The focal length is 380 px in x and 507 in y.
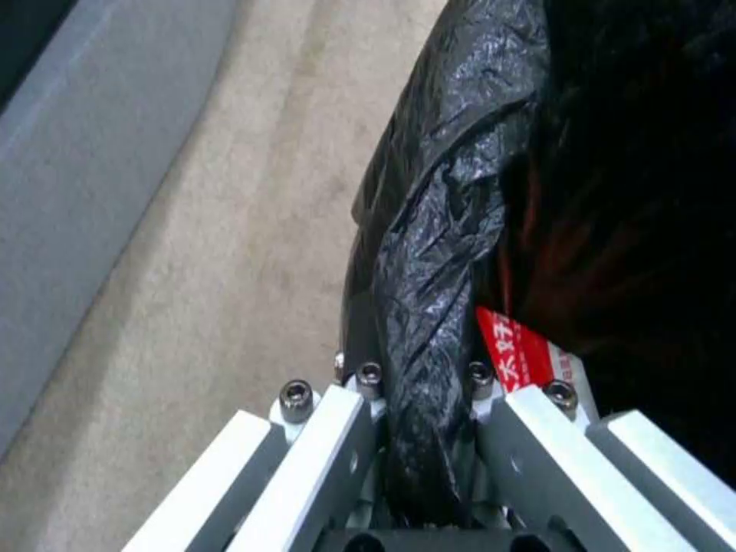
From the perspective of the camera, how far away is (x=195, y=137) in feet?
1.875

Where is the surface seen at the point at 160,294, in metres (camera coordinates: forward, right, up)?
(0.476, -0.268, -0.014)

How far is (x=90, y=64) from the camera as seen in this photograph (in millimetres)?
384

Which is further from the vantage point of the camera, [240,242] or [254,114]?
[254,114]

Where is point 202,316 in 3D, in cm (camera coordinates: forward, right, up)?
(46.5, -20.9, -3.4)

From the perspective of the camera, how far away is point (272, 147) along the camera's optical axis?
567 mm

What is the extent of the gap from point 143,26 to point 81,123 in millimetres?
124

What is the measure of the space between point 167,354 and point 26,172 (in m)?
0.191

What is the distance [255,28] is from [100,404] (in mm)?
519

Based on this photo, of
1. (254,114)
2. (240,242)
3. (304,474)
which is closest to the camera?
(304,474)

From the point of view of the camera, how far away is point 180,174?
0.546 m

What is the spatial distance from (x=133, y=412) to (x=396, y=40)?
23.05 inches

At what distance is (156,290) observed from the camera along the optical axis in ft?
1.570

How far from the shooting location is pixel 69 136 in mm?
375

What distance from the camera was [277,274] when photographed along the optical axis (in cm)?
48.7

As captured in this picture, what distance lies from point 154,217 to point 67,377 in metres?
0.181

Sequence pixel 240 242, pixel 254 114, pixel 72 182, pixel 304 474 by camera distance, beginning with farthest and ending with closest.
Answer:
pixel 254 114, pixel 240 242, pixel 72 182, pixel 304 474

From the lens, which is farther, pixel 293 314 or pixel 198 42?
pixel 198 42

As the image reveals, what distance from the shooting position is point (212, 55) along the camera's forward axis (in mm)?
588

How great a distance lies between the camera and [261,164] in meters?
0.555

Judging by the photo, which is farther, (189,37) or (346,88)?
(346,88)

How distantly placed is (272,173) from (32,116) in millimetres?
266

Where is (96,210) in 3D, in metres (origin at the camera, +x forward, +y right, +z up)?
(0.432, -0.319, 0.061)
